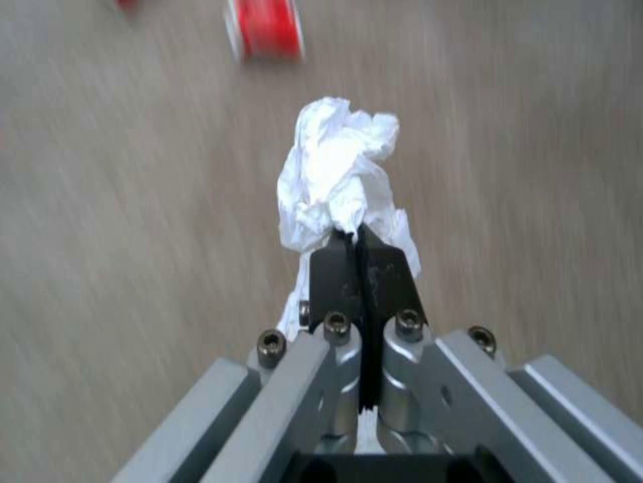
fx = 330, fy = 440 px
**Question:** Does point [418, 59] appear deeper in the image than point [517, 174]?
**Answer:** Yes.

**Question:** How much distance lies between point [418, 59] and the tissue at [338, 174], point to point?
**Answer:** 35.7 centimeters.

**Question:** What's the depth to the tissue at [338, 174]?
**Answer:** 14.1 centimeters.

**Question:** Please give distance of point [621, 223] from point [517, 174].
**Answer:** 9.4 centimeters.

**Question:** How far off is point [231, 118] from point [516, 312]?
**Answer:** 33.1 centimeters.

**Question:** the depth at point [213, 228]?
**Answer:** 31.4 centimeters.

**Question:** Point [231, 118] is how far from the camera?
**Answer:** 38.6 centimeters.

